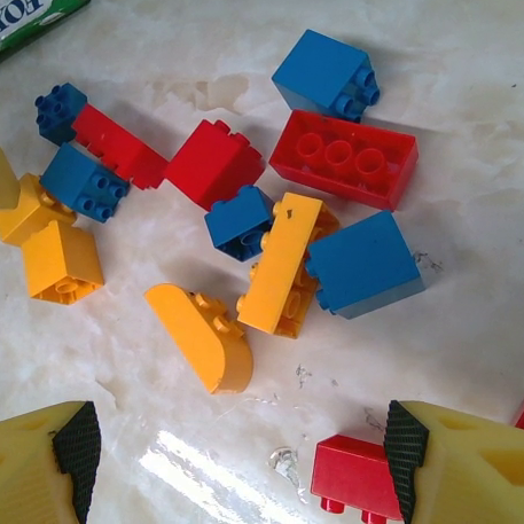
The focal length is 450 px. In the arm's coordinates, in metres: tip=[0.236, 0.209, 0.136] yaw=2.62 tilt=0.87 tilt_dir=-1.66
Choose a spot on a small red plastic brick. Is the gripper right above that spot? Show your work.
Small red plastic brick: at (351, 475)
Going straight down, the gripper lands at: (366, 410)
Gap right in the picture ≈ -0.002 m
Gap up in the picture ≈ -0.023 m
Picture right, in the arm's axes = (cos(yaw), sin(yaw)) = (cos(2.62), sin(2.62)) = (-0.867, 0.498)
Picture up, in the arm's axes = (-sin(yaw), cos(yaw)) = (-0.498, -0.867)
Move = gap right × picture right + gap up × picture up = -0.002 × (-0.867, 0.498) + (-0.023) × (-0.498, -0.867) = (0.013, 0.019) m
New position = tip + move = (0.236, 0.209) + (0.013, 0.019) = (0.249, 0.228) m
Distance to move = √(0.013² + 0.019²) = 0.023 m
Lined up (within 0.02 m)? 0.023 ≥ 0.02, so no
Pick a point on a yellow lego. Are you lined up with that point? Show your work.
Yellow lego: at (211, 341)
Going straight down, the gripper lands at: (366, 410)
Gap right in the picture ≈ -0.062 m
Gap up in the picture ≈ 0.031 m
Picture right, in the arm's axes = (cos(yaw), sin(yaw)) = (cos(2.62), sin(2.62)) = (-0.867, 0.498)
Picture up, in the arm's axes = (-sin(yaw), cos(yaw)) = (-0.498, -0.867)
Move = gap right × picture right + gap up × picture up = -0.062 × (-0.867, 0.498) + 0.031 × (-0.498, -0.867) = (0.038, -0.058) m
New position = tip + move = (0.236, 0.209) + (0.038, -0.058) = (0.274, 0.151) m
Distance to move = √(0.038² + (-0.058)²) = 0.069 m
Lined up (within 0.02 m)? 0.069 ≥ 0.02, so no
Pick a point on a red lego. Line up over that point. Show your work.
Red lego: at (361, 163)
Going straight down, the gripper lands at: (366, 410)
Gap right in the picture ≈ 0.012 m
Gap up in the picture ≈ 0.110 m
Picture right, in the arm's axes = (cos(yaw), sin(yaw)) = (cos(2.62), sin(2.62)) = (-0.867, 0.498)
Picture up, in the arm's axes = (-sin(yaw), cos(yaw)) = (-0.498, -0.867)
Move = gap right × picture right + gap up × picture up = 0.012 × (-0.867, 0.498) + 0.110 × (-0.498, -0.867) = (-0.065, -0.089) m
New position = tip + move = (0.236, 0.209) + (-0.065, -0.089) = (0.171, 0.120) m
Distance to move = √((-0.065)² + (-0.089)²) = 0.110 m
Lined up to begin with (within 0.02 m)? 0.110 ≥ 0.02, so no
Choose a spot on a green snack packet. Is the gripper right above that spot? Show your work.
Green snack packet: at (15, 7)
Going straight down, the gripper lands at: (366, 410)
Gap right in the picture ≈ -0.252 m
Gap up in the picture ≈ 0.316 m
Picture right, in the arm's axes = (cos(yaw), sin(yaw)) = (cos(2.62), sin(2.62)) = (-0.867, 0.498)
Picture up, in the arm's axes = (-sin(yaw), cos(yaw)) = (-0.498, -0.867)
Move = gap right × picture right + gap up × picture up = -0.252 × (-0.867, 0.498) + 0.316 × (-0.498, -0.867) = (0.061, -0.399) m
New position = tip + move = (0.236, 0.209) + (0.061, -0.399) = (0.297, -0.190) m
Distance to move = √(0.061² + (-0.399)²) = 0.404 m
Lined up (within 0.02 m)? 0.404 ≥ 0.02, so no
